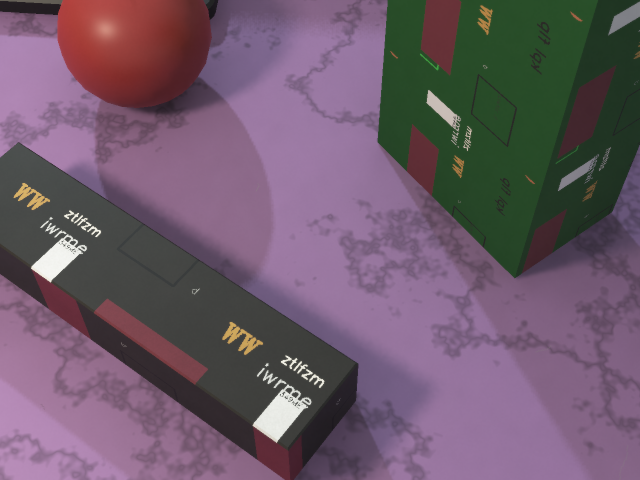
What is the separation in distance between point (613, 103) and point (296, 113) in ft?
0.593

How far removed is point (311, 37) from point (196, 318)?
20.7cm

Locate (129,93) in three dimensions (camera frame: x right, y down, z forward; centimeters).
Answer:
(-9.2, -7.1, 48.1)

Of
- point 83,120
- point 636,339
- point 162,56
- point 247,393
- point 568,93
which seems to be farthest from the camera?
point 83,120

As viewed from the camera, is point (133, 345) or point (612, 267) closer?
point (133, 345)

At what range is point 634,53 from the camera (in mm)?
366

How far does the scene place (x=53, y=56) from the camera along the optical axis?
1.767ft

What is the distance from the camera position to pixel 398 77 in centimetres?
45.2

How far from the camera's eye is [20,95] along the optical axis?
523mm

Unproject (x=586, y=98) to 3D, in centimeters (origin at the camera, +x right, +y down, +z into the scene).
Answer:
(9.8, -5.2, 36.7)

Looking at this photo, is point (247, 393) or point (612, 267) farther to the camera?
point (612, 267)

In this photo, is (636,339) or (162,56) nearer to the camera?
(636,339)

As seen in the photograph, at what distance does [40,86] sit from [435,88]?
22.0cm

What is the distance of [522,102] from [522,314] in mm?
109

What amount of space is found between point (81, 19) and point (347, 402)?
0.218 metres

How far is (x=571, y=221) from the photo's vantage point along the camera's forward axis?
1.480ft

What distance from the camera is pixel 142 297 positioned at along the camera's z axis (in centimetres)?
41.1

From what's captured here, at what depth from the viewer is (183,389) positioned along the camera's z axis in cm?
40.3

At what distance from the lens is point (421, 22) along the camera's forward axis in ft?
1.354

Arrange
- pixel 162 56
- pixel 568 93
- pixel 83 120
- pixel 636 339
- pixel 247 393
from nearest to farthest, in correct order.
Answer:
pixel 568 93 < pixel 247 393 < pixel 636 339 < pixel 162 56 < pixel 83 120

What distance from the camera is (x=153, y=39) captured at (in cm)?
46.6

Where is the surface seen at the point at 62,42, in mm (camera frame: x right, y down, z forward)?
(-125, -96, 481)

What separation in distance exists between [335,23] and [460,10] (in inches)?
6.96
